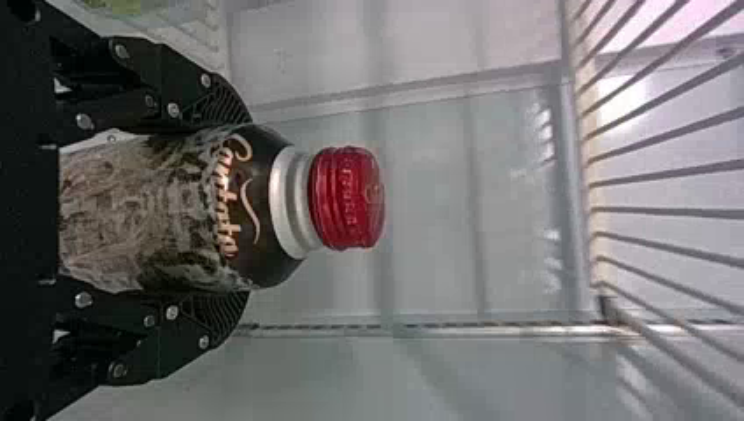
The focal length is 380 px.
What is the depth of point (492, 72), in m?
0.290
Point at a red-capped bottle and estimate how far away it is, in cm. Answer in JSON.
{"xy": [202, 211], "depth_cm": 12.0}
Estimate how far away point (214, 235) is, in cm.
12.1
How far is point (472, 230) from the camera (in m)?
0.303
